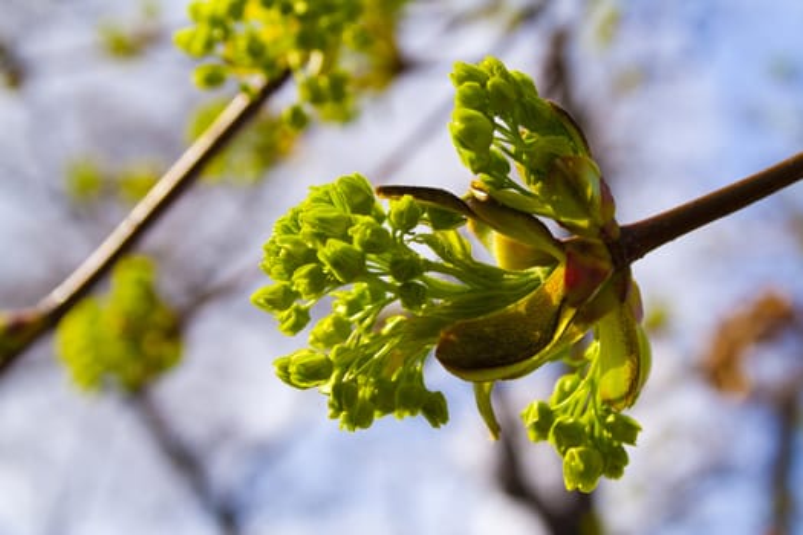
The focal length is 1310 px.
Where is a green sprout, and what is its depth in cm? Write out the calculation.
Location: (467, 297)
Opposite edges: (268, 242), (638, 318)
Size in pixels = √((638 − 268)² + (318 − 242)²) = 378 px
Real size ≈ 3.9 cm
Distance from the camera = focal length × real size ÷ size in pixels = 1310 × 3.9 ÷ 378 = 13.5 cm
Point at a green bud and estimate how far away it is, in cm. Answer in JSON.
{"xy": [326, 222], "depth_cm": 13.3}
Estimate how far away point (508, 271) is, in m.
0.138
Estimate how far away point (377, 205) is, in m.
0.136
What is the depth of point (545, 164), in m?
0.133
